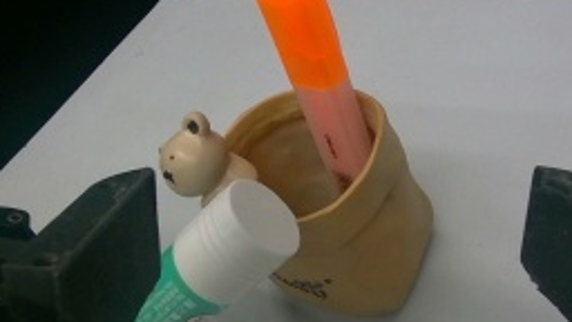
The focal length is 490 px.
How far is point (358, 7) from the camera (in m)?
0.37
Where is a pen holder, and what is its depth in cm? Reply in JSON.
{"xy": [351, 271], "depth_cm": 17.7}
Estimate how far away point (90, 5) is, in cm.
115.9
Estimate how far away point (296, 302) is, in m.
0.23
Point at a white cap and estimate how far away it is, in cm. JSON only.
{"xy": [240, 240], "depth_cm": 12.0}
